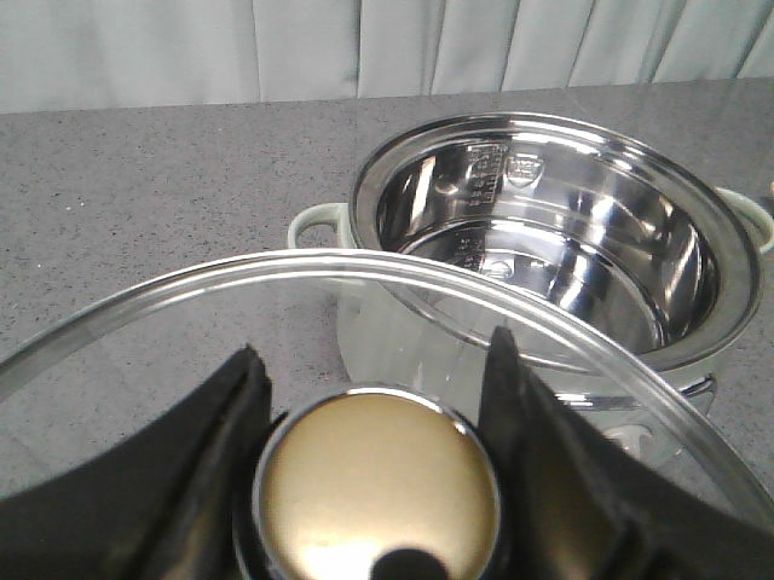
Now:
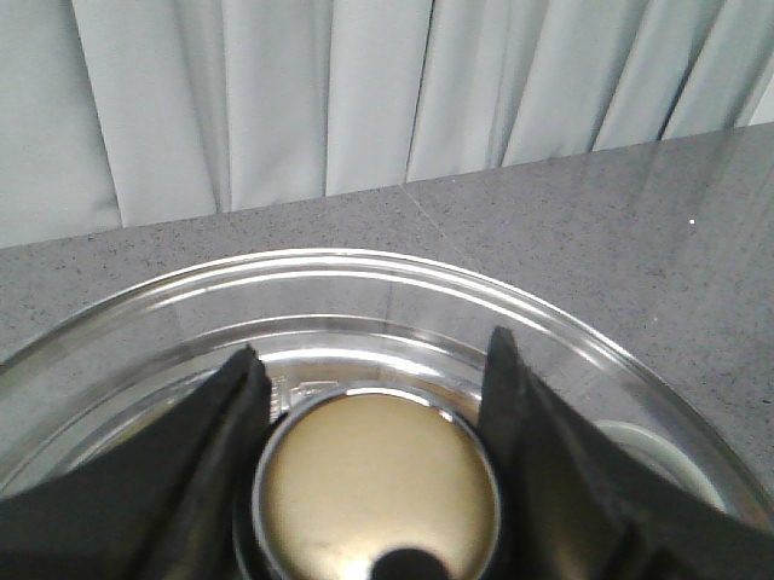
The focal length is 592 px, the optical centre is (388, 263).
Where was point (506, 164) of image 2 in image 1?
[655, 81]
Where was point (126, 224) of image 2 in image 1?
[361, 91]
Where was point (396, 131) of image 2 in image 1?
[568, 39]
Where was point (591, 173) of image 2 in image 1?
[732, 96]
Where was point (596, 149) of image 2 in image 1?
[741, 76]
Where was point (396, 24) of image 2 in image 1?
out of view
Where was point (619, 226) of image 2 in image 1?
[749, 135]
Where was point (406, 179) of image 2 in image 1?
[568, 83]
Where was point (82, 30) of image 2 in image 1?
out of view
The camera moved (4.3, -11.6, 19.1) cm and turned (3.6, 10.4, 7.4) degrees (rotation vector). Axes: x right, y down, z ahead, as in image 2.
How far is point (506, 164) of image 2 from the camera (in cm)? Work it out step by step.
Match in image 1: (655, 81)
Lens distortion: small
Without the rotation = (655, 81) rotated by (-3.6, -10.4, -7.4) degrees = (510, 107)
Disparity in y = 107 - 164 = -57 px
Pixels from centre = 107 - 263 = -156 px
Depth = (focal length · move down - pixels from centre · move ahead) / disparity = (592 · (-11.6) - (-156) · 19.1) / (-57) = (-6867.2 - (-2979.6)) / (-57) = -3887.6 / (-57) = 68.2 cm
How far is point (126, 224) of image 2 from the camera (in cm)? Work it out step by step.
Match in image 1: (361, 91)
Lens distortion: small
Without the rotation = (361, 91) rotated by (-3.6, -10.4, -7.4) degrees = (233, 138)
Disparity in x = 233 - 126 = 107 px
Pixels from centre = 233 - 388 = -155 px
Depth = (focal length · move right - pixels from centre · move ahead) / disparity = (592 · 4.3 - (-155) · 19.1) / 107 = (2545.6 - (-2960.5)) / 107 = 5506.1 / 107 = 51.5 cm
